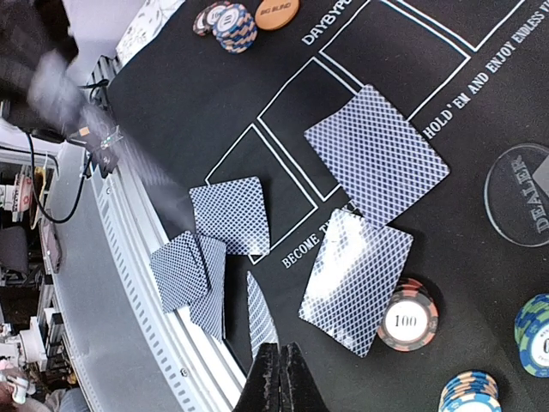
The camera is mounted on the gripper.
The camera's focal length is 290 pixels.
Is the surface at (x=84, y=371) at less than 20 centimeters from the camera? True or false?
Answer:
false
Is the surface at (x=205, y=248) at less than 30 centimeters from the camera? True or false?
Answer:
true
Is the surface at (x=395, y=396) at less than 40 centimeters from the camera? True or false?
Answer:
true
Is the surface at (x=344, y=253) at less than 47 centimeters from the camera? True or false?
Answer:
true
Is the surface at (x=277, y=390) at less than 11 centimeters from the camera? True or false?
Answer:
true
